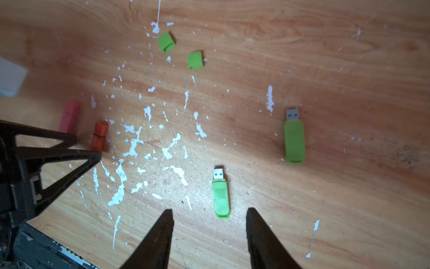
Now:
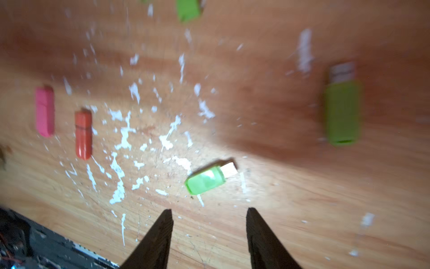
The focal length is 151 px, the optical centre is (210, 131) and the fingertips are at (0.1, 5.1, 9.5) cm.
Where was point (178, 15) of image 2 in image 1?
[188, 64]
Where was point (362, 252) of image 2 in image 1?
[314, 255]
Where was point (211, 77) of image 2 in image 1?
[206, 108]
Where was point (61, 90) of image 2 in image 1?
[87, 104]
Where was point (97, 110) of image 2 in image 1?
[114, 123]
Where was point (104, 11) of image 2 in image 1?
[134, 54]
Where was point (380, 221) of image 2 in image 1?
[326, 227]
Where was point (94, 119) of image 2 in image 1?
[110, 130]
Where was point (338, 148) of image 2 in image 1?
[293, 166]
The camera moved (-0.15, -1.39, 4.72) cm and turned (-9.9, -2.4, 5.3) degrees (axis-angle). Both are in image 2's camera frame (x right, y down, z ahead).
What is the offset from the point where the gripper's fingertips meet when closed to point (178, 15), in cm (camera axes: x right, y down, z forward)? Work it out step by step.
In image 1: (188, 64)
Lens distortion: small
Corrected for the turn = (188, 64) rotated by (9.9, 2.4, -5.3) degrees = (185, 33)
Shift in y = 33 - 15 = 18 px
Pixels from centre = 33 - 131 = -98 px
Depth = (focal length * move down - pixels from centre * move ahead) / shift = (151 * (-1.39) - (-98) * 4.72) / 18 = (-209.89 - (-462.56)) / 18 = 252.67 / 18 = 14.0 cm
Right of the camera ~ -3.0 cm
Down from the camera ~ -10.0 cm
From the fingertips = (right, down, depth) - fingertips = (-3.0, -10.0, 14.0) - (0.1, 5.1, 9.5) = (-3.1, -15.1, 4.5) cm
Between the fingers? no
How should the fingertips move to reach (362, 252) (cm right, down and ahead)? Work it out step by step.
In image 1: (314, 255)
Lens distortion: small
Corrected for the turn = (314, 255) rotated by (9.9, 2.4, -5.3) degrees = (321, 210)
Shift in y = 210 - 252 = -42 px
Pixels from centre = 210 - 131 = 79 px
Depth = (focal length * move down - pixels from centre * move ahead) / shift = (151 * (-1.39) - 79 * 4.72) / (-42) = (-209.89 - 372.88) / (-42) = -582.77 / (-42) = 13.9 cm
Right of the camera ~ 14.0 cm
Down from the camera ~ 10.5 cm
From the fingertips = (right, down, depth) - fingertips = (14.0, 10.5, 13.9) - (0.1, 5.1, 9.5) = (13.9, 5.4, 4.4) cm
Between the fingers? no
